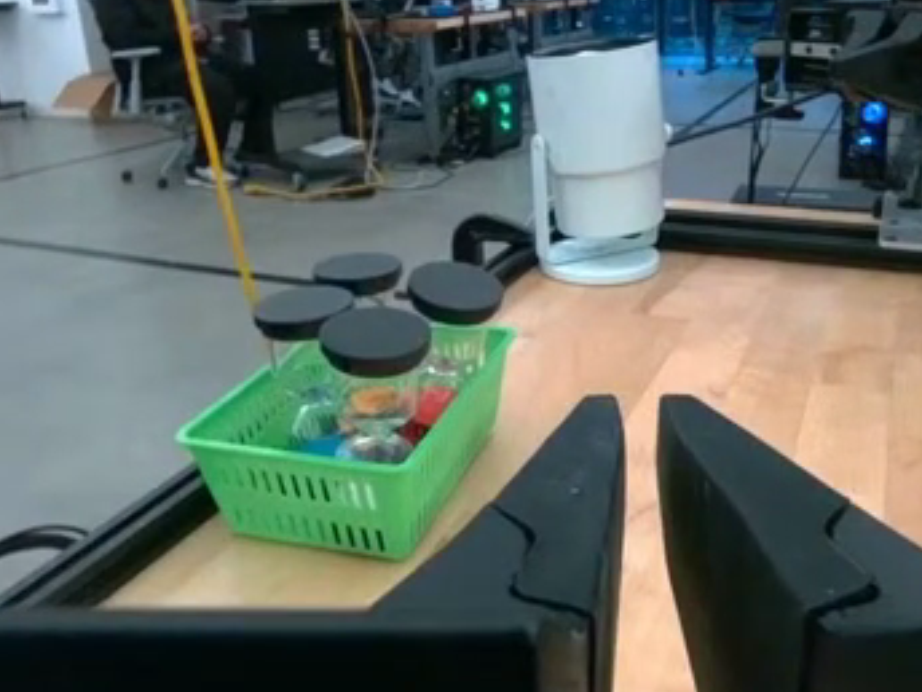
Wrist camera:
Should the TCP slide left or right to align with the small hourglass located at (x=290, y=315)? left
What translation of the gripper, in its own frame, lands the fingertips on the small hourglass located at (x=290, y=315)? left: 12.7 cm, down: 9.5 cm and forward: 26.0 cm
